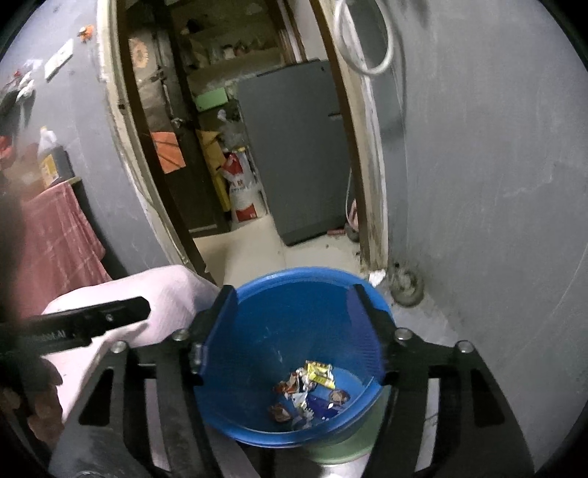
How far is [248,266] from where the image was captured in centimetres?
114.9

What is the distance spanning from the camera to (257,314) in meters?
0.372

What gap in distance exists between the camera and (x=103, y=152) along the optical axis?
0.494 m

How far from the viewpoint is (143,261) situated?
27.13 inches

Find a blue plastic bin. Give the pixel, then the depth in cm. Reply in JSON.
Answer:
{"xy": [294, 283], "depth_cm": 35.7}

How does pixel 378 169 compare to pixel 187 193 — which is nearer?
pixel 378 169

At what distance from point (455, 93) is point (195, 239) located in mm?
1689

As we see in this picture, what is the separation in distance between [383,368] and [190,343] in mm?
70

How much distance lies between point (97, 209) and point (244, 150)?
1.144m

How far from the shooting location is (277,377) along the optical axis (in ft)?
1.374

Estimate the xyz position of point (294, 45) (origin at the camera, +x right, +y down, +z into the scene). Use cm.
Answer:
(3.3, -146.0, 129.8)

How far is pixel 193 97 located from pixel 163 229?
1.327 meters

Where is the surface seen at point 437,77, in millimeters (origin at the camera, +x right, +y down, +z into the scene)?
(342, -361, 341)

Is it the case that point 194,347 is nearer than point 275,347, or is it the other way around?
point 194,347

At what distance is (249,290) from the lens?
0.359 metres

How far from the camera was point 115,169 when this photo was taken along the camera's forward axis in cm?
53.1

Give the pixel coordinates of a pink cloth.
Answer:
(55, 231)

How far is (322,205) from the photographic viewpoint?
3.618 feet

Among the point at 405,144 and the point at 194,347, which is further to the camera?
the point at 405,144

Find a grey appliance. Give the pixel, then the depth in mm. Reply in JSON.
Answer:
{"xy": [297, 154], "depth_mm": 964}
